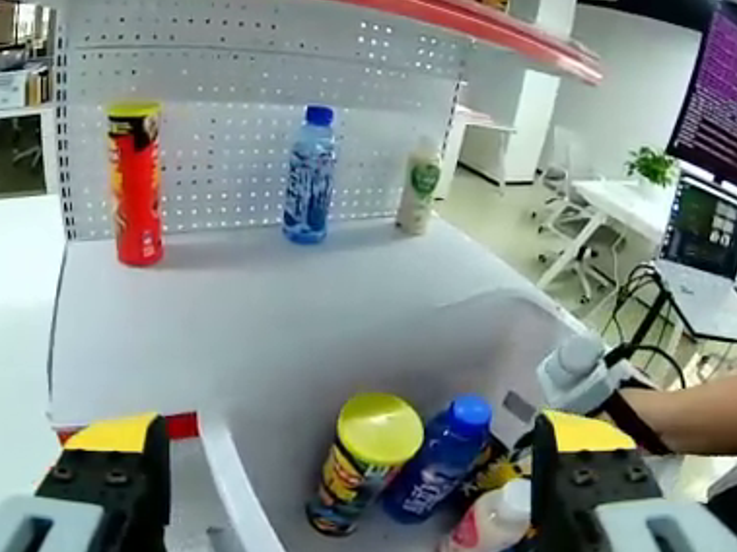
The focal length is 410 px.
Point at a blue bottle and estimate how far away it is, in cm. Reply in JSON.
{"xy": [312, 173], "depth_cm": 58.7}
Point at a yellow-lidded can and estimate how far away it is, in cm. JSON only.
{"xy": [364, 459], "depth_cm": 27.5}
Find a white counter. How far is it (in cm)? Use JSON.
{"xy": [259, 317], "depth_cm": 46.3}
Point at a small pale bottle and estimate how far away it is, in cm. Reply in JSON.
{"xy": [419, 187], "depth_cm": 70.2}
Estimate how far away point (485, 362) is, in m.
0.49
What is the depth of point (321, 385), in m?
0.34
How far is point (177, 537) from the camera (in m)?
0.32
